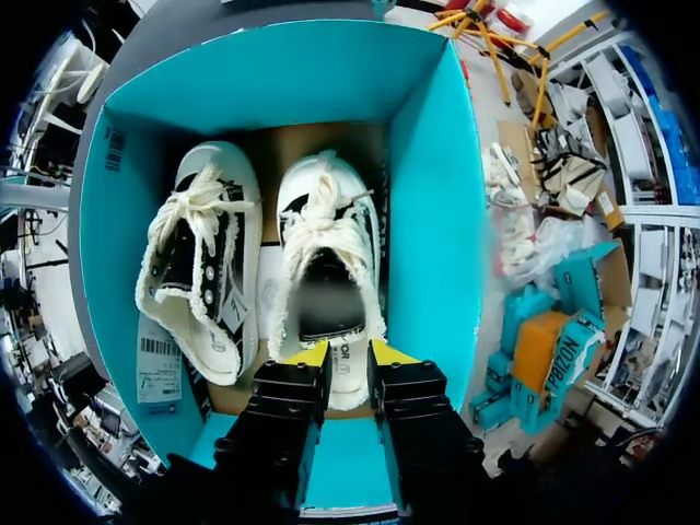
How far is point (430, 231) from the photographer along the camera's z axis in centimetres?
15.7

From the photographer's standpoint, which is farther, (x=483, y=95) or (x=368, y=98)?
(x=483, y=95)

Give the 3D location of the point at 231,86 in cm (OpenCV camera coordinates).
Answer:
(-10.0, -14.5, 13.3)

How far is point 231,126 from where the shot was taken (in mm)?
203

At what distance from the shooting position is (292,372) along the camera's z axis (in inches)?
3.25

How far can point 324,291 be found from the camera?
0.181 m

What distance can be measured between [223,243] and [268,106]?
13.9cm

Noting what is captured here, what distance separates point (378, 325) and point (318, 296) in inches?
2.08

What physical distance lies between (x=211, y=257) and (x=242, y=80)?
0.150m

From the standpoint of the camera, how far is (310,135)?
0.232 m

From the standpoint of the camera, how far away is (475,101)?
0.978m

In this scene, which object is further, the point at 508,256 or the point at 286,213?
the point at 508,256

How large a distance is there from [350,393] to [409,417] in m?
0.189

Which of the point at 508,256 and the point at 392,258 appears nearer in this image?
the point at 392,258

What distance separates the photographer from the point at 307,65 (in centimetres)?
12.6

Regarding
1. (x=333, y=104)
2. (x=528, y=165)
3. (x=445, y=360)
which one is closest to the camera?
(x=445, y=360)

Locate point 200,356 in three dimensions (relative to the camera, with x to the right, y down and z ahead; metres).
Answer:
(-0.170, 0.109, 0.204)

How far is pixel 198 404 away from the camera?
0.217 metres

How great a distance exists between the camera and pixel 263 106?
0.178 metres

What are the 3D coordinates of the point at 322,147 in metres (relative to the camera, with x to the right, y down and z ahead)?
(-0.032, -0.125, 0.235)

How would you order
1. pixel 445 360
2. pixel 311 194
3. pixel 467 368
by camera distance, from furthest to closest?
pixel 311 194, pixel 445 360, pixel 467 368

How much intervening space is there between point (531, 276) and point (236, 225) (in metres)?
1.328

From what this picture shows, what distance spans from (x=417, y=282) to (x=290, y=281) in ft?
0.318
